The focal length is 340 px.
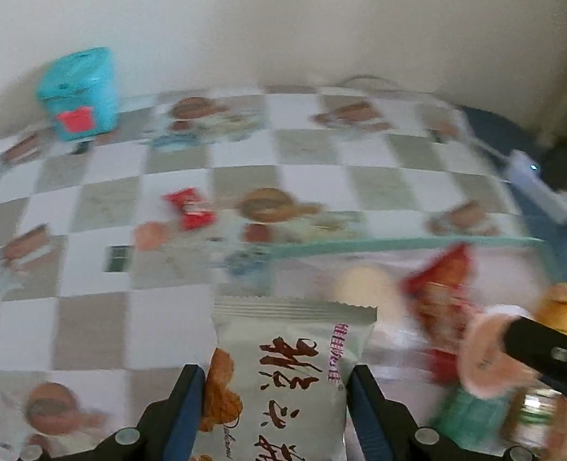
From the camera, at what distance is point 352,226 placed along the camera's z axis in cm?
28.9

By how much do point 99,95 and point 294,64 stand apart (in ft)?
0.79

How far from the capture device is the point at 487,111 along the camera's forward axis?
0.49 metres

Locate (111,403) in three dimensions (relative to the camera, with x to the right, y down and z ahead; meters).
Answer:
(-0.117, 0.112, 0.181)

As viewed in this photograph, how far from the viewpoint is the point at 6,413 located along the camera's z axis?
15.8 centimetres

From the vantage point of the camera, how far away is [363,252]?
0.25m

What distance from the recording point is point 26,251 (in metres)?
0.24

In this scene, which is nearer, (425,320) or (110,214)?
(425,320)

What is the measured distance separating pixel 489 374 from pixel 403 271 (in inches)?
5.47

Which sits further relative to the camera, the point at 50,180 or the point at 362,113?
the point at 362,113

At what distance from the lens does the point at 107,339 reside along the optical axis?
0.21 metres

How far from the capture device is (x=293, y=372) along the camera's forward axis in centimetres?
10.5

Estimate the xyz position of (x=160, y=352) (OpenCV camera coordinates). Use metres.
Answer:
(-0.085, 0.082, 0.208)

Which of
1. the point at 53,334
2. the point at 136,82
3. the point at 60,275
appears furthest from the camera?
the point at 136,82

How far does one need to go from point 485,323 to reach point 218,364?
0.410 feet

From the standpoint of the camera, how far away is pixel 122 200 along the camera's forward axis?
28.3 centimetres

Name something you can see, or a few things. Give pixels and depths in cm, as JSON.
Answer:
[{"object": "checkered tablecloth", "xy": [100, 217], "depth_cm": 26.9}, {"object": "teal storage tin", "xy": [78, 90], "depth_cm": 27.4}]

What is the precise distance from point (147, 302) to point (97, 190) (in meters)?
0.14
